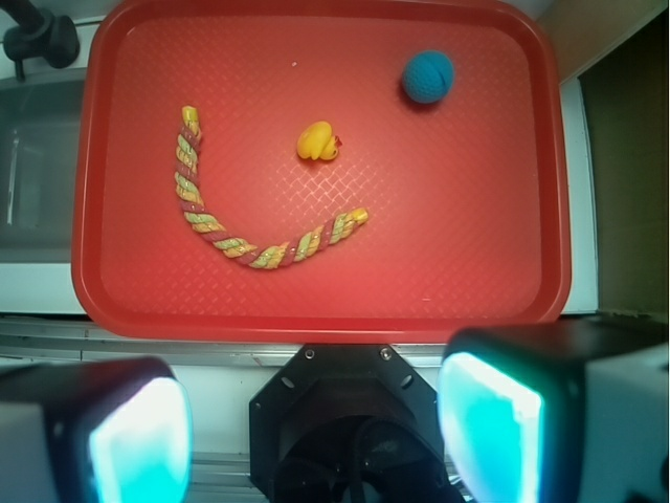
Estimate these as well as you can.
The breadth of the blue ball is about 1.6 inches.
The Euclidean distance from the yellow duck toy at x=317, y=141 to the blue ball at x=427, y=77 measures 4.1 inches.
The scene depth at the yellow duck toy is 10.8 inches.
